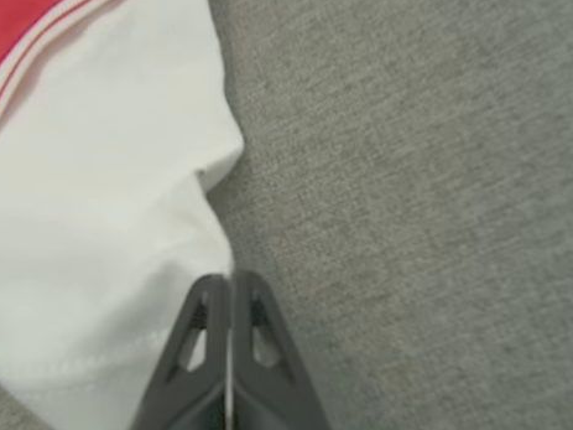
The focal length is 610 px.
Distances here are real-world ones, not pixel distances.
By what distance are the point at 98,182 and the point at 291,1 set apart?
59 mm

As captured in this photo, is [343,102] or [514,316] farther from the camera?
[343,102]

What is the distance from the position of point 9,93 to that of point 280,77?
7.0 centimetres

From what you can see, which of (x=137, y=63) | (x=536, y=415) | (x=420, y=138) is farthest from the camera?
(x=137, y=63)

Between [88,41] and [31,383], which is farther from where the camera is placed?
[88,41]

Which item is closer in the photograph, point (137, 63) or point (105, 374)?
point (105, 374)

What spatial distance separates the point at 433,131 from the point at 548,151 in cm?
1.9

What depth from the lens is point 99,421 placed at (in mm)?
111

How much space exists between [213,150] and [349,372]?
5.2cm

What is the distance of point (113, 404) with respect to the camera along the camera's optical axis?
0.363 ft

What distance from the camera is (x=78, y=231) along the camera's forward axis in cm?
12.8

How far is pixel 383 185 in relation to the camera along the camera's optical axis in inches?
4.54

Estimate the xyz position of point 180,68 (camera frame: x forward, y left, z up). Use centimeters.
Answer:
(13.6, 2.4, 3.3)

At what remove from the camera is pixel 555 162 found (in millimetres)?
107

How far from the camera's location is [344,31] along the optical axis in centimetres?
13.2

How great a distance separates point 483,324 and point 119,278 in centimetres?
6.5

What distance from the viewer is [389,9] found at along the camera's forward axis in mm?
130

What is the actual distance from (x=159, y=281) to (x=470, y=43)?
0.073m

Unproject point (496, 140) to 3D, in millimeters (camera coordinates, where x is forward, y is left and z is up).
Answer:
(111, -36, 13)

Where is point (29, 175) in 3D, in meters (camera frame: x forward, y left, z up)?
(0.140, 0.061, 0.010)

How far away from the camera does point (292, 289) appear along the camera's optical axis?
11.4 centimetres

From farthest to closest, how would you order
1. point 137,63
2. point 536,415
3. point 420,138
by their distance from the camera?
point 137,63, point 420,138, point 536,415

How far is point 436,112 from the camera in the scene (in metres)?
0.117
